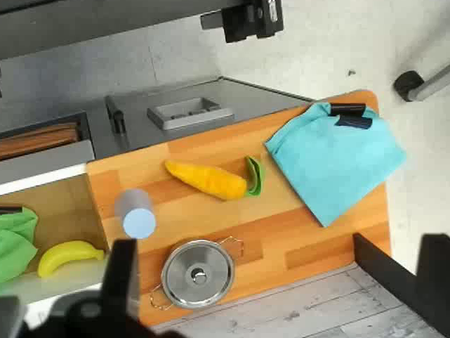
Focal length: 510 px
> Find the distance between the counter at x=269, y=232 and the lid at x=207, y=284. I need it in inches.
4.4 in
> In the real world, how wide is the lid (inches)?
4.0 in
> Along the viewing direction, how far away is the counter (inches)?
28.1 in
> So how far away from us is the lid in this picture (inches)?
28.0 in
